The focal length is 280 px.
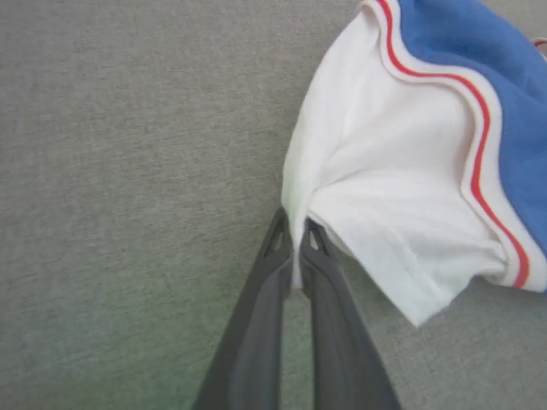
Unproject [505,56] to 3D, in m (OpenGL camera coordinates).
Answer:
(0.125, 0.080, -0.136)

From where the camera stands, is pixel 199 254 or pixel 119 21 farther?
pixel 119 21

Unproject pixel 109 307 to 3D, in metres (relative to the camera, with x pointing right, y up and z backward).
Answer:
(-0.059, -0.037, -0.102)

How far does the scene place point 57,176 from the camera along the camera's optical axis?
0.11 meters

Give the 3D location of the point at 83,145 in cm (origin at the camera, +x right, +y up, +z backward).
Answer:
(-8.0, 2.5, -11.9)

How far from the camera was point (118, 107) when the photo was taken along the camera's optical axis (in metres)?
0.13

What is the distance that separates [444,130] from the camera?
0.12 metres

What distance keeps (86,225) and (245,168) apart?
0.07 metres

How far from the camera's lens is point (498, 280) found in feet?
0.39

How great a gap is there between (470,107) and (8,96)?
0.687 ft

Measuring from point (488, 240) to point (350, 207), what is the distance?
0.07m

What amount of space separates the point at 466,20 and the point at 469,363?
172 millimetres

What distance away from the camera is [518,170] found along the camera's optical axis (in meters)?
0.13

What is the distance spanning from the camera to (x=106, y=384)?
0.10 metres

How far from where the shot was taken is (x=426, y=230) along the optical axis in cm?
11.0

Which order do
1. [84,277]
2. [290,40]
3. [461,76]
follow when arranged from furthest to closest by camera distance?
[290,40]
[461,76]
[84,277]

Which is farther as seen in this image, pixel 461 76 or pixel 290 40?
pixel 290 40

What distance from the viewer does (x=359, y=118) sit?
0.13 meters

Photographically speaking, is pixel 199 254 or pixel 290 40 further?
pixel 290 40

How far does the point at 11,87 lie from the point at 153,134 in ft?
0.22

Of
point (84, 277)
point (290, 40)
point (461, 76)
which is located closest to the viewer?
point (84, 277)

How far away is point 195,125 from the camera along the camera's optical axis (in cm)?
12.9

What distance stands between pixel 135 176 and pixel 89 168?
0.02m
